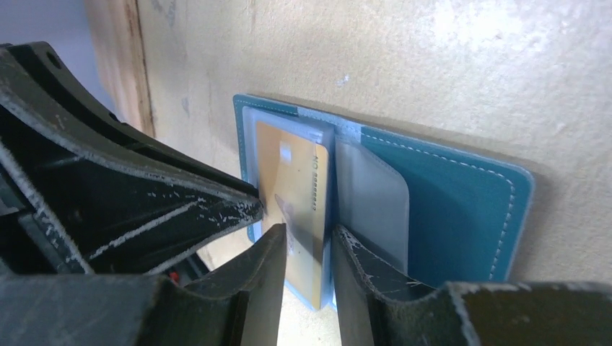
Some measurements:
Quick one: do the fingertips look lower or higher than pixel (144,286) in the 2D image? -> The fingertips are higher in the 2D image.
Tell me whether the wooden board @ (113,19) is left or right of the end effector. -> From what I can see, left.
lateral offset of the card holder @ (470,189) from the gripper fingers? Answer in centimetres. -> Approximately 5.0 cm to the right.
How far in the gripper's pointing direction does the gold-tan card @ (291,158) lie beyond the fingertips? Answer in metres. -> 0.023 m ahead.
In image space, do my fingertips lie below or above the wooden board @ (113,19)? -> The fingertips appear below the wooden board @ (113,19) in the image.
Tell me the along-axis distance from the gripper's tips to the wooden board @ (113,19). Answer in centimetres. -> Looks like 27.1 cm.
